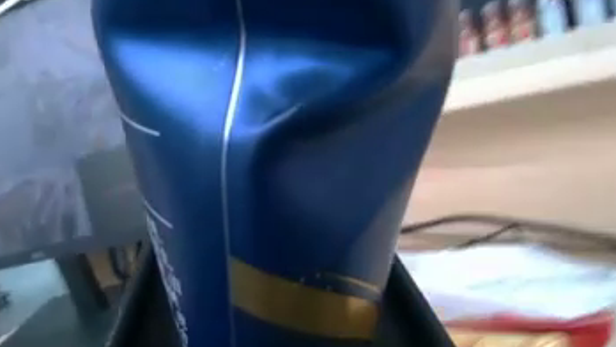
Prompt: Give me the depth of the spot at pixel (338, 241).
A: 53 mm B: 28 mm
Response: A: 53 mm

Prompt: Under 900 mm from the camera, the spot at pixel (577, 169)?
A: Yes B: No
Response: A: Yes

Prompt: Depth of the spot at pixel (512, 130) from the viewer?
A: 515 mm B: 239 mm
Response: A: 515 mm

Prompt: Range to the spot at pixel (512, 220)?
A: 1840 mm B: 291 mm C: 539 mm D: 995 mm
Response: C: 539 mm

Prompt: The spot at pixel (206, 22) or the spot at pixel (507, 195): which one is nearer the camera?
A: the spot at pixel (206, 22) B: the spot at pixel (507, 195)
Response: A: the spot at pixel (206, 22)

